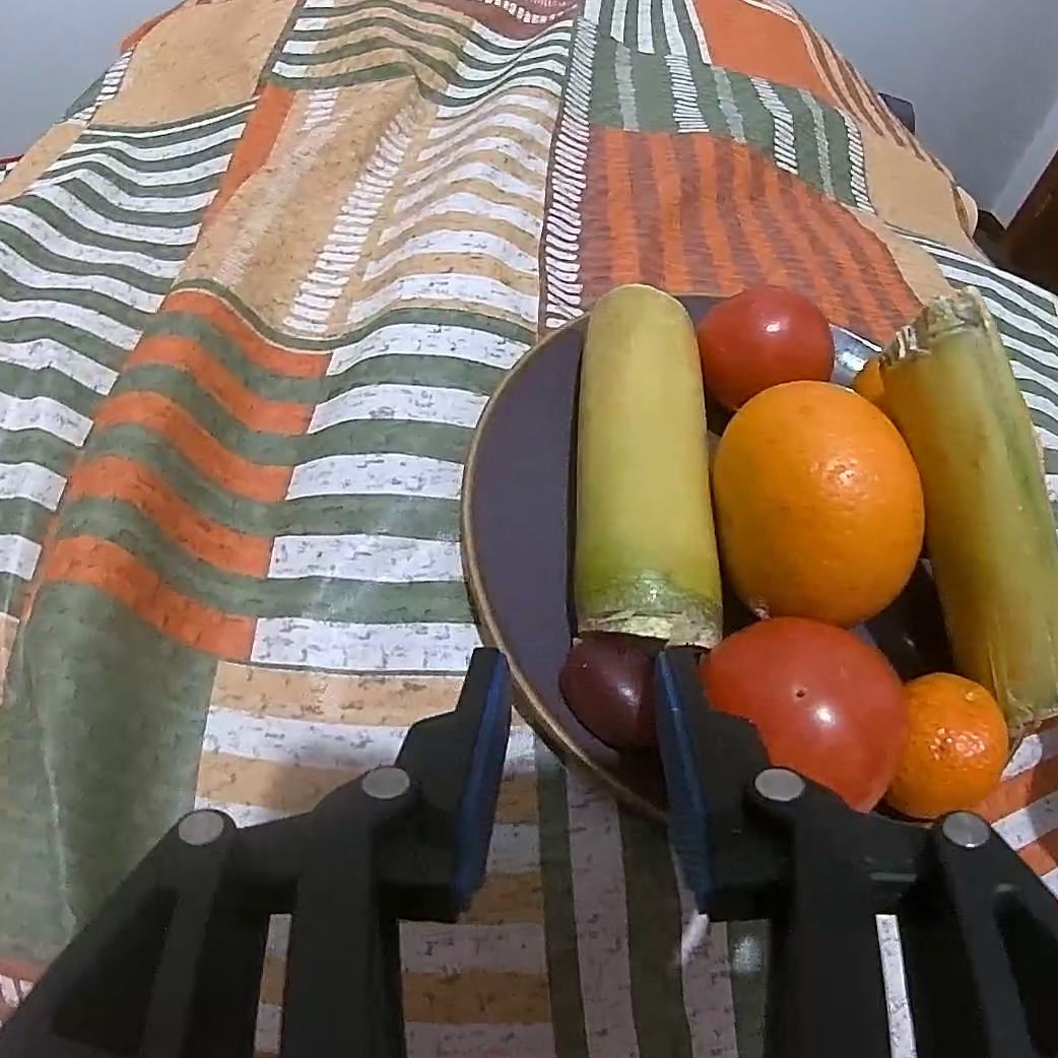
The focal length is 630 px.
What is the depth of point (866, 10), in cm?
101.7
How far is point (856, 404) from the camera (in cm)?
13.6
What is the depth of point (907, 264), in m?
0.29
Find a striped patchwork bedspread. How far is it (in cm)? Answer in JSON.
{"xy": [114, 519], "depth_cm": 12.1}
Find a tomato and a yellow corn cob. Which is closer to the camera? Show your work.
Tomato: pixel (824, 698), depth ≈ 10.8 cm
Yellow corn cob: pixel (644, 519), depth ≈ 14.3 cm
Depths: 10.8 < 14.3
Answer: tomato
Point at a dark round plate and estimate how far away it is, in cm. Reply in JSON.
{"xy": [520, 469], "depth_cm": 16.8}
